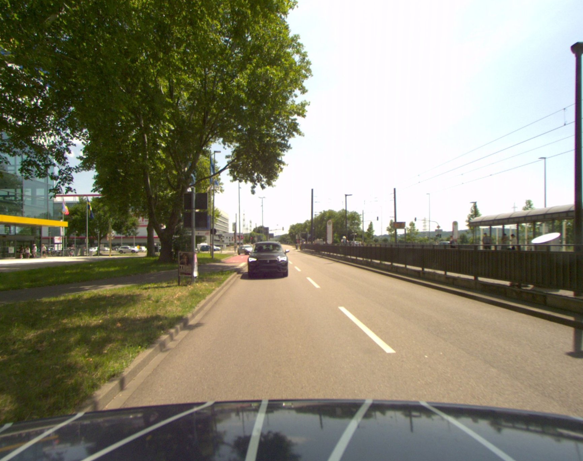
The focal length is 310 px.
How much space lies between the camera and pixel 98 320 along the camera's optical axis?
577cm

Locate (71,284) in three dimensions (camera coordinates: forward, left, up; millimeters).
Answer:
(12060, 9311, -2255)

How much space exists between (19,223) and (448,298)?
153ft

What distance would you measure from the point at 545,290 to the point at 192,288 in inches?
363

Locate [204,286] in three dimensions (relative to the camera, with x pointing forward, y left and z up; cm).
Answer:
(1125, 333, -211)

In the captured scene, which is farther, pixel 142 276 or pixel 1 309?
pixel 142 276

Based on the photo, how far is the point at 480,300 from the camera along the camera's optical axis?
7.86 metres

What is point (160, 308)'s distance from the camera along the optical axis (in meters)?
6.96

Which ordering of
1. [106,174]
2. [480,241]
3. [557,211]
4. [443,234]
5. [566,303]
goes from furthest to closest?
[443,234]
[480,241]
[557,211]
[106,174]
[566,303]

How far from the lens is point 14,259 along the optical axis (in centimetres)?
3415

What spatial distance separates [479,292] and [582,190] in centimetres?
317

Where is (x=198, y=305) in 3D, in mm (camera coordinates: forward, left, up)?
(7546, 2392, -1908)

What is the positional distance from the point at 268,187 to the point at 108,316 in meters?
16.3

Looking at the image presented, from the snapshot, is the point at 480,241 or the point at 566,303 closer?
the point at 566,303

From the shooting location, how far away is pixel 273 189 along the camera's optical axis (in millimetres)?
22038

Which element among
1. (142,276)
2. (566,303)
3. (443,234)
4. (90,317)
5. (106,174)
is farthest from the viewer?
(443,234)

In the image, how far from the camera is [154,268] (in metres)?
17.5

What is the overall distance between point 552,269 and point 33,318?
10423 mm

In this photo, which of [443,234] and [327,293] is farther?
[443,234]

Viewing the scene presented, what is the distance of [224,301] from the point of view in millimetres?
8699

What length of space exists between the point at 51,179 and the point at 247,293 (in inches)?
366

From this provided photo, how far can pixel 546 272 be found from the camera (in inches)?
259

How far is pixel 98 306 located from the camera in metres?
7.18
